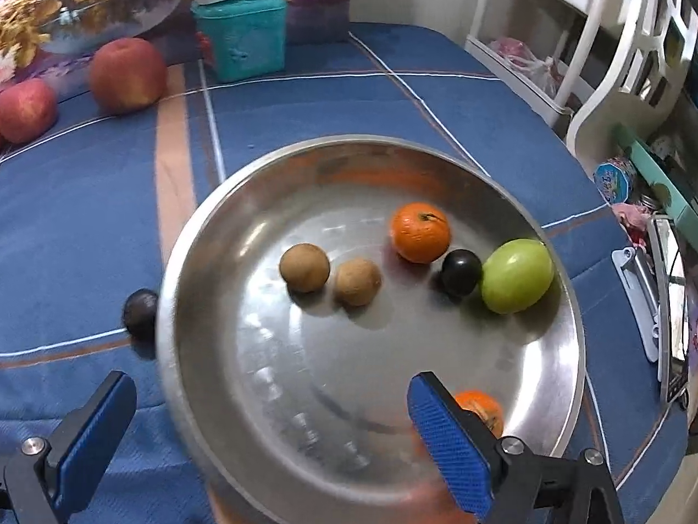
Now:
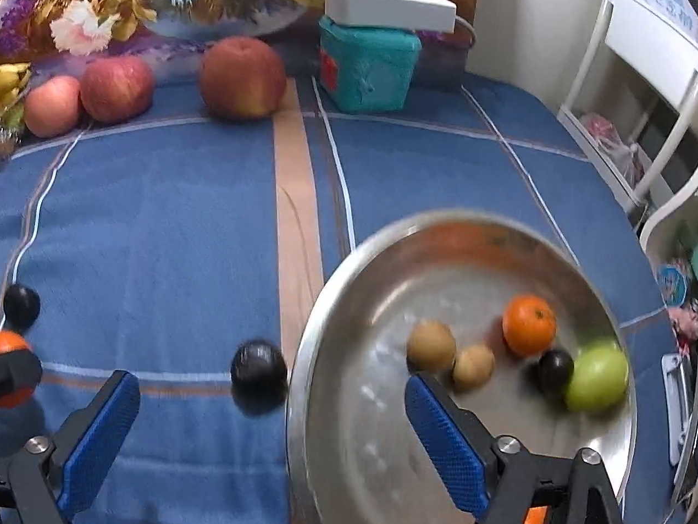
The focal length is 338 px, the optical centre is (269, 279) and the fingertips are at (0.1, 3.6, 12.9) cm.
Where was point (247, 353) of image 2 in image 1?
[130, 302]
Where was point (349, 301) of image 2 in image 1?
[210, 244]
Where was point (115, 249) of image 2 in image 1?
[33, 247]
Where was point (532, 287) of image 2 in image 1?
[423, 198]
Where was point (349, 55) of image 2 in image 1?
[220, 30]
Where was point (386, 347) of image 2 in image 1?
[265, 279]
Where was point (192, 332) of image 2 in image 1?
[95, 301]
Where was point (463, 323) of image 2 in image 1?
[348, 243]
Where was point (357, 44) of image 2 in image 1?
[223, 18]
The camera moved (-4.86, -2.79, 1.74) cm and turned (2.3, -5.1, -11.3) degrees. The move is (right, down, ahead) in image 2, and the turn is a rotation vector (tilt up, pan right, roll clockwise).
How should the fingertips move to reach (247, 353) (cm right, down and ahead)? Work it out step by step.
Match in image 1: (130, 302)
Lens distortion: too large to triangulate
Estimated depth ≈ 15.4 cm
Right of the camera = (x - centre x) × depth / focal length = (247 - 269) × 15.4 / 338 = -1.0 cm
Down from the camera = (y - centre y) × depth / focal length = (353 - 279) × 15.4 / 338 = 3.4 cm
Offset = (right, down, depth) - fingertips = (-1.0, 3.4, 15.4) - (0.1, 3.6, 12.9) = (-1.1, -0.2, 2.5) cm
Would closing now pinch that exact spot? no
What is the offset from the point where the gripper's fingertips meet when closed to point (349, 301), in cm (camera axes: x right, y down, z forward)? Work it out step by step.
Match in image 1: (210, 244)
Lens distortion: small
Corrected for the turn = (210, 244) rotated by (-2.3, 5.1, 11.3) degrees = (247, 250)
Parallax in x = 247 - 349 = -102 px
Pixels from centre = 247 - 269 = -22 px
Depth = (focal length × move right - pixels from centre × move ahead) / parallax = (338 × (-4.86) - (-22) × 1.74) / (-102) = (-1642.68 - (-38.28)) / (-102) = -1604.4 / (-102) = 15.7 cm
Right of the camera = (x - centre x) × depth / focal length = (349 - 269) × 15.7 / 338 = 3.7 cm
Down from the camera = (y - centre y) × depth / focal length = (301 - 279) × 15.7 / 338 = 1.0 cm
Offset = (right, down, depth) - fingertips = (3.7, 1.0, 15.7) - (0.1, 3.6, 12.9) = (3.6, -2.6, 2.8) cm
Would closing now pinch that exact spot? no
